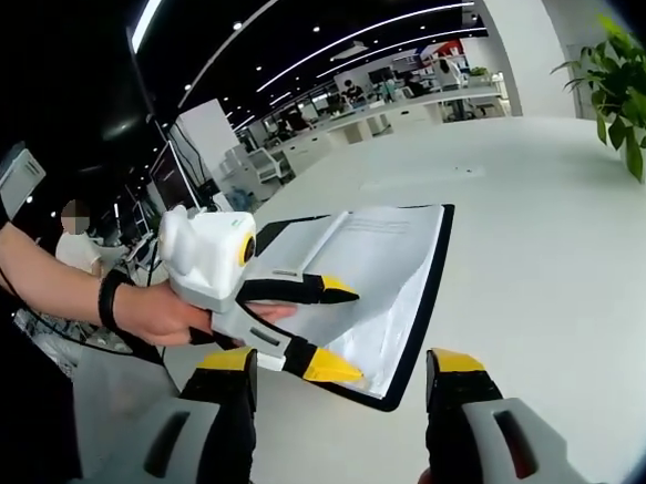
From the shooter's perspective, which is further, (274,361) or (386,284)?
(386,284)

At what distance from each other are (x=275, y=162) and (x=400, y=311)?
10.687ft

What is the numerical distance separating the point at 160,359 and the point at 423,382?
18.93 inches

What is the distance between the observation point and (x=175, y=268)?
0.146m

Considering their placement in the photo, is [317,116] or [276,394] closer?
[276,394]

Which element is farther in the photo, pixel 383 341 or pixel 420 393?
pixel 383 341

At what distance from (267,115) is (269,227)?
17.864 ft

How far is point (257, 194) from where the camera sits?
12.546 feet

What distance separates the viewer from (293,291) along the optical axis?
23.5 centimetres

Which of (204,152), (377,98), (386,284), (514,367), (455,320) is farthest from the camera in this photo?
(377,98)

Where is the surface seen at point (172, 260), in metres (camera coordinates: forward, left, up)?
(0.140, 0.107, -0.012)

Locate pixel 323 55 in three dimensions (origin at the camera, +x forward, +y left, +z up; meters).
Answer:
(4.430, 0.085, 4.612)

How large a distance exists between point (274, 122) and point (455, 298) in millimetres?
5798

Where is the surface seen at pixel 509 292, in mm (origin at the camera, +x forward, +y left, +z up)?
(176, -186, -49)

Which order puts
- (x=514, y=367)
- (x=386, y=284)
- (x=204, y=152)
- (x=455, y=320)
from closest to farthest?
(x=514, y=367) < (x=455, y=320) < (x=386, y=284) < (x=204, y=152)

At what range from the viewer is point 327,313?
260mm

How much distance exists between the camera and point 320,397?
0.186m

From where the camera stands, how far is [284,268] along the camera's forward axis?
39.8 centimetres

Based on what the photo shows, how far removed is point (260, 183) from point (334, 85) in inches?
139.06

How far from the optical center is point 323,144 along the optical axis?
2.596 metres

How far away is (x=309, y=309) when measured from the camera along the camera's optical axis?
27.8 centimetres

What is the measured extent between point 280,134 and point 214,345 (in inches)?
207.25

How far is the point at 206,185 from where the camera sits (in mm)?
4193
